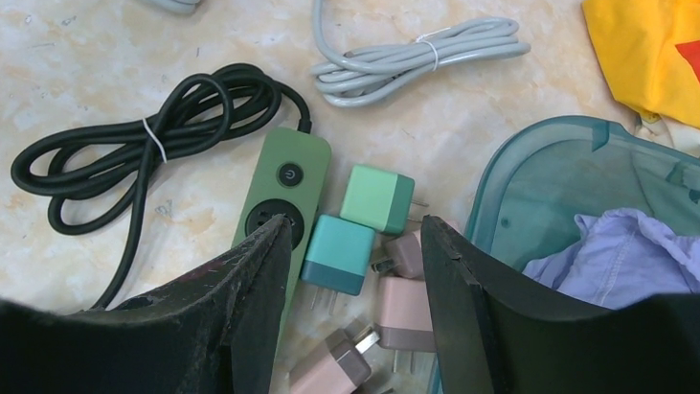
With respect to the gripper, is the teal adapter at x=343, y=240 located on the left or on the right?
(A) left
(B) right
A
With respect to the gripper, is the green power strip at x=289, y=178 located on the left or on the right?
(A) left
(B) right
A
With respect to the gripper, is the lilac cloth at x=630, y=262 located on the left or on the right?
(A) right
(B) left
A
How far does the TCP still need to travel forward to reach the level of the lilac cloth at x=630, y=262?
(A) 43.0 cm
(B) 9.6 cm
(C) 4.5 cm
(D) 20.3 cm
C
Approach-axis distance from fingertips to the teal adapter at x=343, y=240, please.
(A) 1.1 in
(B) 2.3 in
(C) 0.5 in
B
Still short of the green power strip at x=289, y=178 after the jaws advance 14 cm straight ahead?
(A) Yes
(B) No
B
